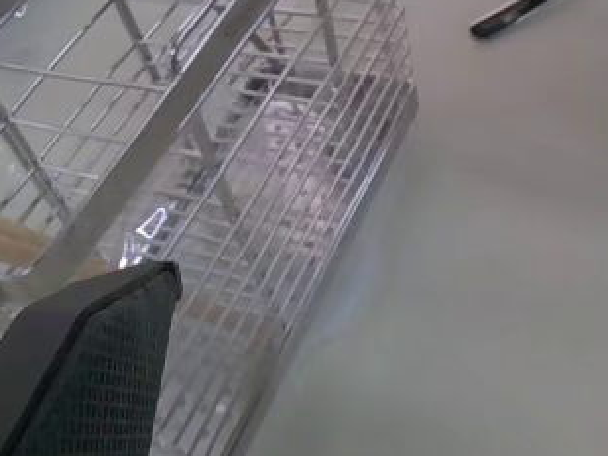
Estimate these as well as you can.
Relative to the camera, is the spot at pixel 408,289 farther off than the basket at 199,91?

yes

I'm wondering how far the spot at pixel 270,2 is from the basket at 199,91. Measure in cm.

3.8 centimeters

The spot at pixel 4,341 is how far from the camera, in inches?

3.0 inches

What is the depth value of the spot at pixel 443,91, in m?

0.370 meters

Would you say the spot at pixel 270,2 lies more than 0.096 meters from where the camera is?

yes

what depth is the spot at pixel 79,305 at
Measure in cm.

8.0 centimeters

